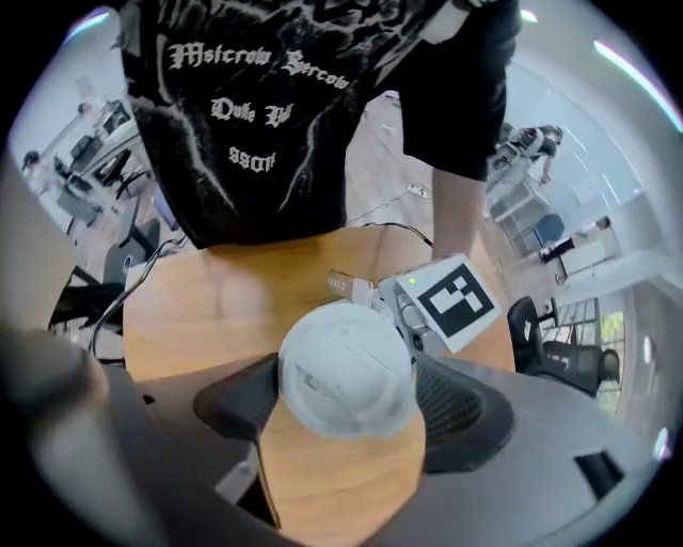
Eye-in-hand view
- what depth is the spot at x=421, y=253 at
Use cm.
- ~35.7 cm
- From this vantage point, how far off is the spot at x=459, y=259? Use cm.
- ~12.9 cm
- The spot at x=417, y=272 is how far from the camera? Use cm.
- ~14.2 cm
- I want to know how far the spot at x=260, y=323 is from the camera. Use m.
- ~0.254 m
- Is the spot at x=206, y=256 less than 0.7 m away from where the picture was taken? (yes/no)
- yes
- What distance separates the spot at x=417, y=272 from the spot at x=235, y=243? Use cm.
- ~32.4 cm
